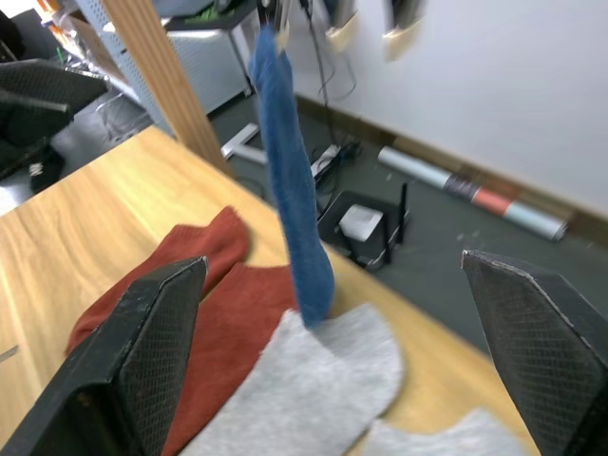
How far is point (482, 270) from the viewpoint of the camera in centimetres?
9.7

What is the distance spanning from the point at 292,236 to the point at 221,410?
0.419ft

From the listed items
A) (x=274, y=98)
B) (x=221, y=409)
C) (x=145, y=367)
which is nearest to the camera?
(x=145, y=367)

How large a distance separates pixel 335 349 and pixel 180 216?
0.230 metres

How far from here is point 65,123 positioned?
135 mm

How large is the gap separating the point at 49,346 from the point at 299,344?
22.5cm

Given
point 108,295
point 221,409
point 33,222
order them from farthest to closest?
point 33,222 > point 108,295 > point 221,409

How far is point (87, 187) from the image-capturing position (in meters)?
0.475

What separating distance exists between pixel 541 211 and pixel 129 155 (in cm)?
103.7

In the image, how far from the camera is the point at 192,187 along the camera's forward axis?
424mm

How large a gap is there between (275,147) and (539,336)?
141 mm

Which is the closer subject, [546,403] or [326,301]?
[546,403]

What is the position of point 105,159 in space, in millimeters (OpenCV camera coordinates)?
(-276, -93, 516)

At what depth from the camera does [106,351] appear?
0.062 m

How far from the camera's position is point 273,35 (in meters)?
0.174

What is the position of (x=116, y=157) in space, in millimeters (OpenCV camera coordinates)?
(-260, -95, 513)

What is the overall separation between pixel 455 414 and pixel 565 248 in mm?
961

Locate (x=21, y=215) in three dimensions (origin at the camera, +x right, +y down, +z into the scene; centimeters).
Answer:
(-35.8, -1.3, 46.5)

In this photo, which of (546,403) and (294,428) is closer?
(546,403)

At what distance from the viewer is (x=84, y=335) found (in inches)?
11.28

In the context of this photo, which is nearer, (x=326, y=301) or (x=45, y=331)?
(x=326, y=301)

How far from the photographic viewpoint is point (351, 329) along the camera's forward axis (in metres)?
0.254

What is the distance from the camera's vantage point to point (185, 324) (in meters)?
0.087
